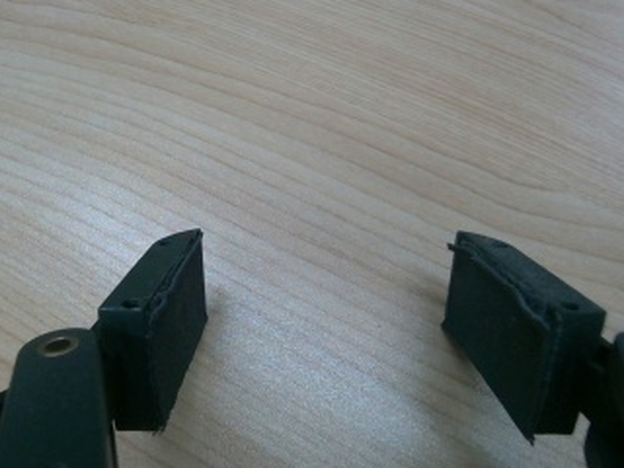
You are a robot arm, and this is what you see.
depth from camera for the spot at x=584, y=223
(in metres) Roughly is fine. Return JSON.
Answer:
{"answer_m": 0.12}
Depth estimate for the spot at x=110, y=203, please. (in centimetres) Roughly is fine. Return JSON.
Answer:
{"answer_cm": 12}
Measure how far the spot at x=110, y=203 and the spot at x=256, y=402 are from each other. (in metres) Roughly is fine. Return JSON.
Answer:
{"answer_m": 0.07}
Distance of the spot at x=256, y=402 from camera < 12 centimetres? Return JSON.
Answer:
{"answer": true}
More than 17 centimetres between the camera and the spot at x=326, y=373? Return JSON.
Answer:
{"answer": false}
